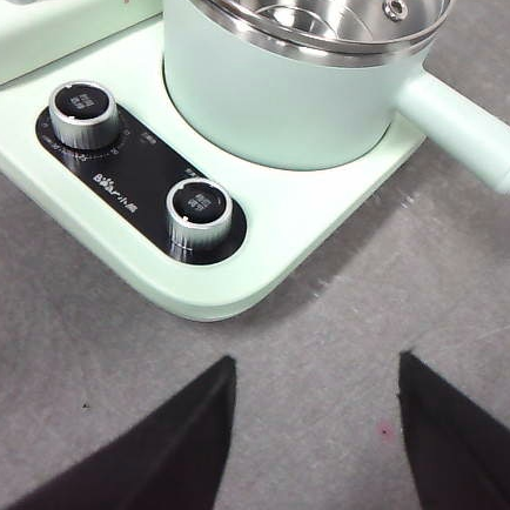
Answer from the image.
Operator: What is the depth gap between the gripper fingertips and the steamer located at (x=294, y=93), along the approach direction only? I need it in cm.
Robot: 17.4 cm
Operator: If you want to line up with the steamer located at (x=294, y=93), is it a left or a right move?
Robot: left
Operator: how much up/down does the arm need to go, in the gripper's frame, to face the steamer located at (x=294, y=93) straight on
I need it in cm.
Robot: 4.7 cm up
